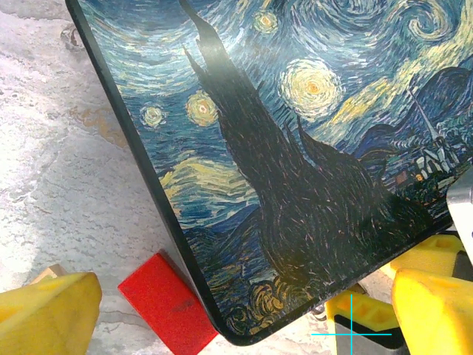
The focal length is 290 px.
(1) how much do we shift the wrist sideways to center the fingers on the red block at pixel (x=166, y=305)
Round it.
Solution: left 4 centimetres
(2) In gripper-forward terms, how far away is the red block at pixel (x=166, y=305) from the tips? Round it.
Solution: approximately 5 centimetres
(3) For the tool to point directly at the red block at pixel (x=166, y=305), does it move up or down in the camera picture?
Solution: down
